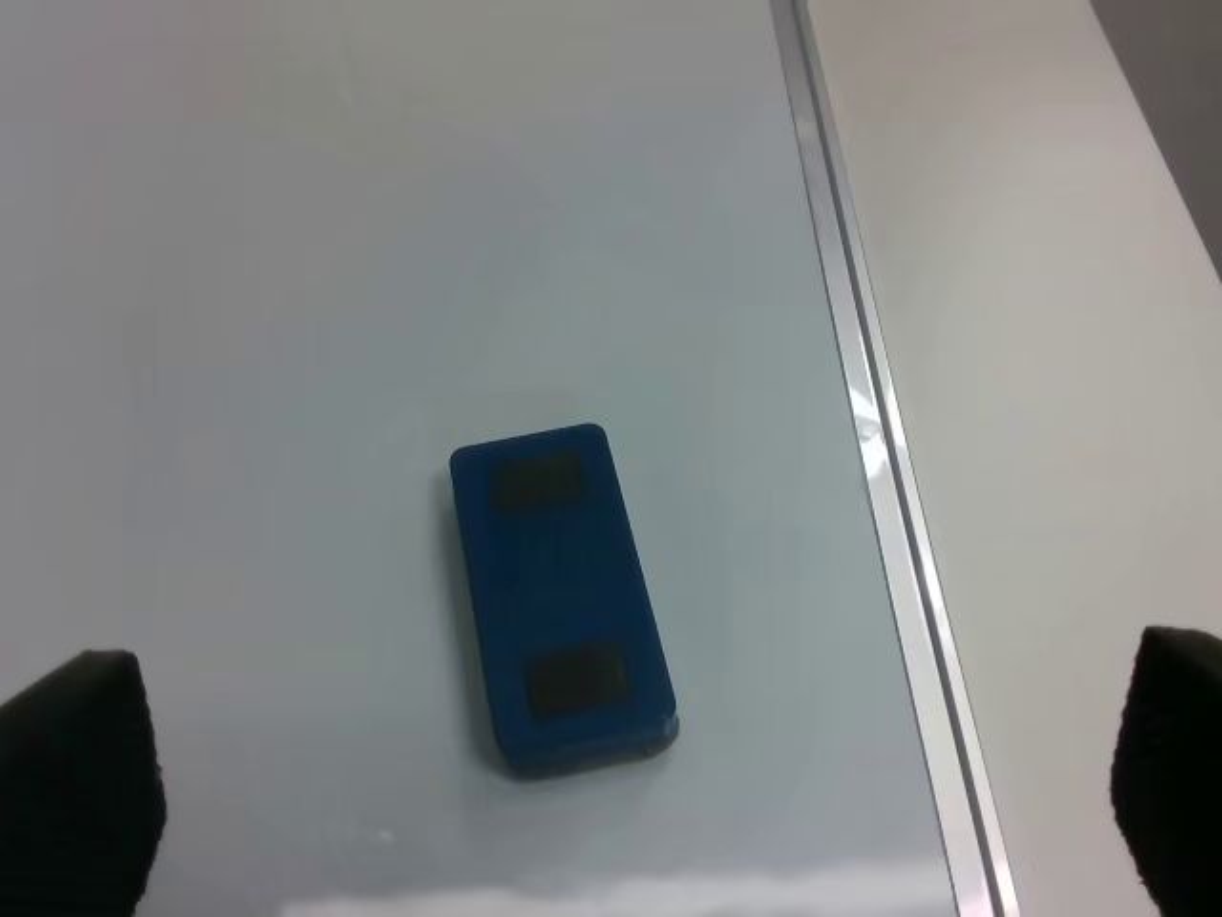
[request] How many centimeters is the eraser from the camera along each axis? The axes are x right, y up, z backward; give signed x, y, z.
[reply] (-1.8, -4.3, -36.1)
